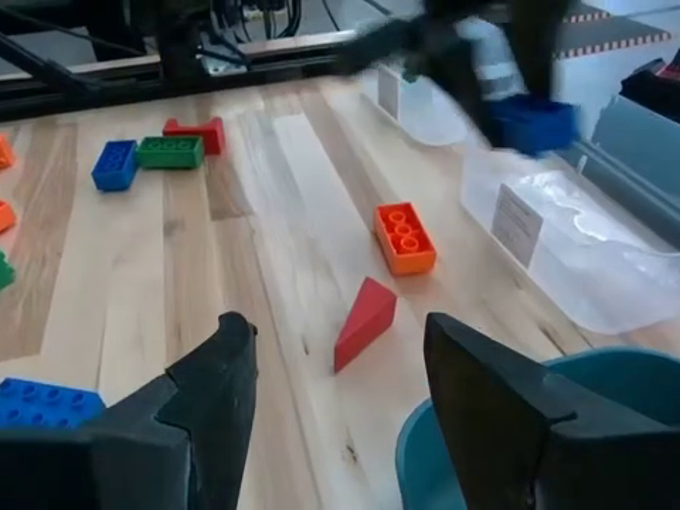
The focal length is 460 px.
Query: To put the teal bin at <659, 384> at the small blue block at <114, 170>, which way in the frame must it move? Answer with up or down.
Result: Up.
Query: Compared with the gripper, is the teal bin at <659, 384> farther left?
Result: No.
Query: Would the fingertips overshoot the level of the teal bin at <659, 384> were the gripper moved 5.6 centimeters forward along its axis?
Result: No.
Query: In image coordinates, is the end effector's position left of the red block at <369, 320>?
Result: Yes.
Query: Which 3D move takes the small blue block at <114, 170> to the red block at <369, 320>, stated as camera left/right, up/down and forward/back distances?
Result: 22.4 centimeters right; 12.6 centimeters down; 15.7 centimeters back.
